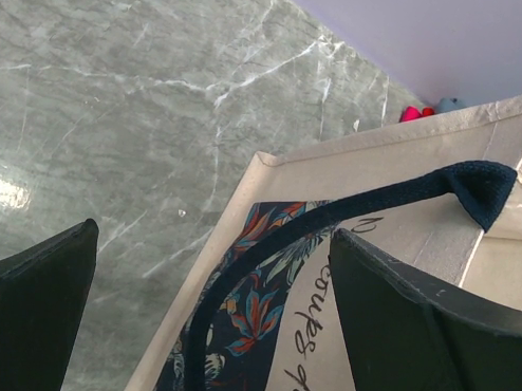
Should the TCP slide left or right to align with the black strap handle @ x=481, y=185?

Right.

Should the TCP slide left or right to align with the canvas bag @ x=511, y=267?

Right.

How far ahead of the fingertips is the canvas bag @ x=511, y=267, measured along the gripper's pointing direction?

Approx. 6.8 cm.

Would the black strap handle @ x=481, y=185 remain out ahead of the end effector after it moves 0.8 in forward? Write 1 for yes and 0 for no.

1

